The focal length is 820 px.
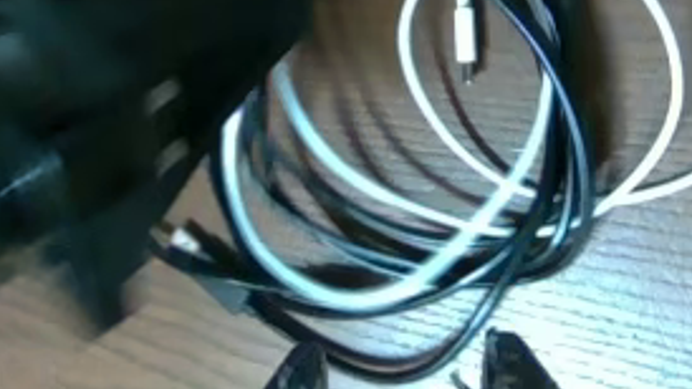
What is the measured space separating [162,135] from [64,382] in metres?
0.211

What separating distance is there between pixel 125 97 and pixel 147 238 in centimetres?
4.8

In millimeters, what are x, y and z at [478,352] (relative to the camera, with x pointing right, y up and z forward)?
(45, -53, 280)

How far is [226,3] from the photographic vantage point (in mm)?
222

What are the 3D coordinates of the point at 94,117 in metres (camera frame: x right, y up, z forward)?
(-0.052, 0.016, 0.171)

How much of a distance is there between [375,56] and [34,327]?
0.209m

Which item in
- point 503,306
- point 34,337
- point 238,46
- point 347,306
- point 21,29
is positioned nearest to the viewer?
point 21,29

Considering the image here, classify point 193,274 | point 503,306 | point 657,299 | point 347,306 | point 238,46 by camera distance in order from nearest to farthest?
point 238,46 → point 657,299 → point 503,306 → point 347,306 → point 193,274

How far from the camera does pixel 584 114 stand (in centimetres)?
24.8

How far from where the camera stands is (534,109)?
25.5cm

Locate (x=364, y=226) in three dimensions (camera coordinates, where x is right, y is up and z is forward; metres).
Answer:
(0.007, -0.011, 0.291)

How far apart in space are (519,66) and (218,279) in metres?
0.141

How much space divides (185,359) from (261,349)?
0.124ft

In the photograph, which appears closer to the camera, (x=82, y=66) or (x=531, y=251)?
(x=82, y=66)

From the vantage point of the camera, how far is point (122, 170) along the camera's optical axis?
7.12 inches

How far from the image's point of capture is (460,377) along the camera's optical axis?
285 millimetres

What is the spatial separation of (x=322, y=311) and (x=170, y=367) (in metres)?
0.080

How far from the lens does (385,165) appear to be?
11.13 inches

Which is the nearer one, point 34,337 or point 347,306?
point 347,306

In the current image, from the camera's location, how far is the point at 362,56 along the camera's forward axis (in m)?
0.279

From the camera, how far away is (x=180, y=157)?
22.4 cm

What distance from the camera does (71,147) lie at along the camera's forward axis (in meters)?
0.167

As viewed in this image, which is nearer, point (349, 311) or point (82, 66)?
point (82, 66)
